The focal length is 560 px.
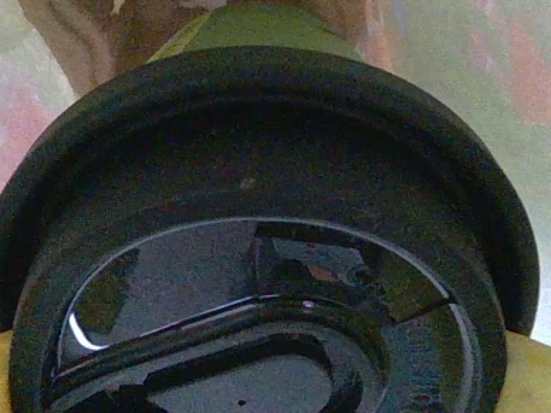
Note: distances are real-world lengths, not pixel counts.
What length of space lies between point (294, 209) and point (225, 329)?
2.1 cm

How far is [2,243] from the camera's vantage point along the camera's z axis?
0.273 feet

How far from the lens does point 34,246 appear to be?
8.6 cm

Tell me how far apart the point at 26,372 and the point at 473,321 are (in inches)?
2.32

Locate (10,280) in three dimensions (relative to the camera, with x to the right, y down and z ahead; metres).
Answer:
(-0.042, 0.012, 0.087)

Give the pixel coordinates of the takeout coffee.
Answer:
[249,33]

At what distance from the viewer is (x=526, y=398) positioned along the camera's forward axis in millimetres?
76

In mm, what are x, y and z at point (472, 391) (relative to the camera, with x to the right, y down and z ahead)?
(28, 26, 82)

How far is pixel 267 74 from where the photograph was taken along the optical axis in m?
0.073

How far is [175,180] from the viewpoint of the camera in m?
0.068

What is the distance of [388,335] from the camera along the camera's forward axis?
7.9 cm

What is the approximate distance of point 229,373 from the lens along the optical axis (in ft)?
0.261

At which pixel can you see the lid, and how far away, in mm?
(256, 293), 76 mm

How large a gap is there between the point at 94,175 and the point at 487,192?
0.057 m

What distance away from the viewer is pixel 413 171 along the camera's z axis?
7.9cm
